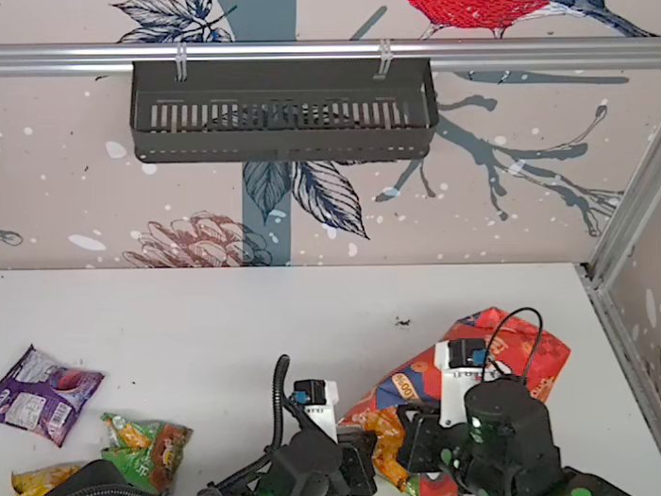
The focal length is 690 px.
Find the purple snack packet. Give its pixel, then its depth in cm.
(38, 395), 101.5 cm
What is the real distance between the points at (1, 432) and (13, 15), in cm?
58.3
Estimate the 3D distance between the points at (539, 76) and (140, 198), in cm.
63.4
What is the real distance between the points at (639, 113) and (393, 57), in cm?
42.0
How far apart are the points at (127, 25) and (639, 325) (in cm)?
94.8
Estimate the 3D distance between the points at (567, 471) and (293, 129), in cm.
66.0
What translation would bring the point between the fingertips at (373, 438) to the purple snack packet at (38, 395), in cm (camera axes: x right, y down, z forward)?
-47.0, -4.4, 13.1
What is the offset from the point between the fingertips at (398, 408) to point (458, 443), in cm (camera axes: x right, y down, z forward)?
3.0, 2.1, -12.6
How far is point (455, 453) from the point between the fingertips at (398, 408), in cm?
13.6
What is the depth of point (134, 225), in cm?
119.9
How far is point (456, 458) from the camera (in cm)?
67.9
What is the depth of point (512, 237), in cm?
122.0
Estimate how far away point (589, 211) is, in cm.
117.6
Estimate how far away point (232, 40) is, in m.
0.96
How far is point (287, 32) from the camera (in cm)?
95.5
